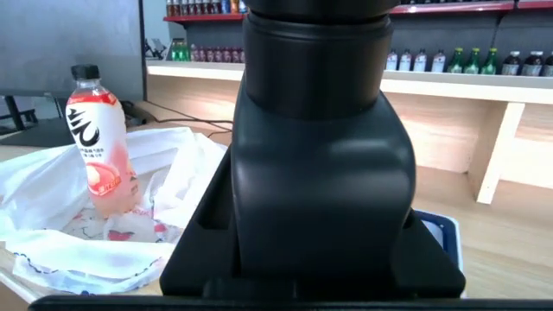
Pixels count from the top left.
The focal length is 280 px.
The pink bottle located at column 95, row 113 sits 32.4 cm from the camera.
